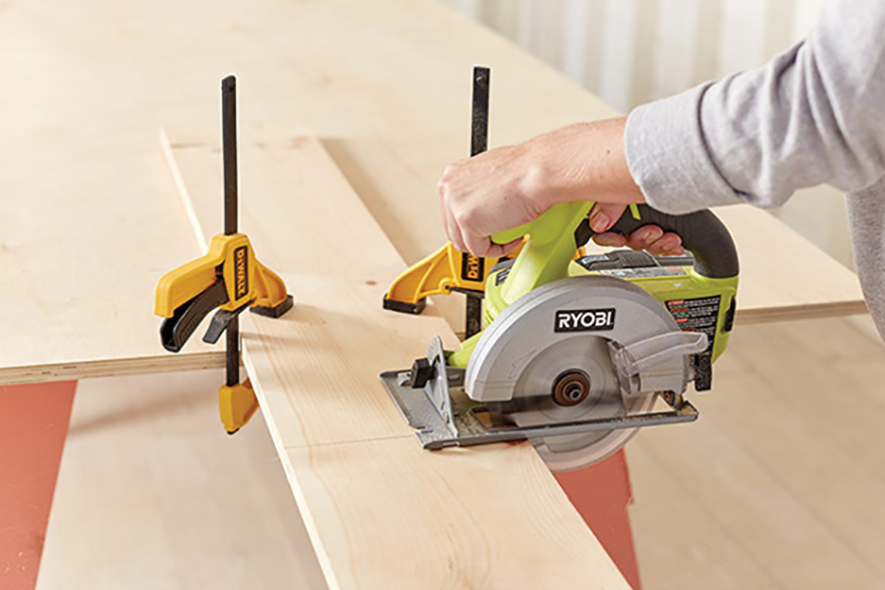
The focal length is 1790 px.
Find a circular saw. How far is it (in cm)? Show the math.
Location: (579, 340)
Edges: (413, 424), (735, 262)
Apparent span = √((735 - 413)² + (424 - 262)²) = 360 px
Actual span ≈ 28.7 cm
Depth = focal length · actual span / apparent span = 1790 · 28.7 / 360 = 142.7 cm
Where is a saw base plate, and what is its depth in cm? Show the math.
Location: (497, 433)
Edges: (397, 406), (695, 418)
Apparent span = √((695 - 397)² + (418 - 406)²) = 298 px
Actual span ≈ 23.6 cm
Depth = focal length · actual span / apparent span = 1790 · 23.6 / 298 = 141.8 cm
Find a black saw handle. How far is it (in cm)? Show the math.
Location: (689, 231)
Edges: (583, 221), (738, 253)
Apparent span = √((738 - 583)² + (253 - 221)²) = 158 px
Actual span ≈ 13.4 cm
Depth = focal length · actual span / apparent span = 1790 · 13.4 / 158 = 151.8 cm
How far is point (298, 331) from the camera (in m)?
1.569
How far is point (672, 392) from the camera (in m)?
1.451
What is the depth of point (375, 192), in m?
1.948
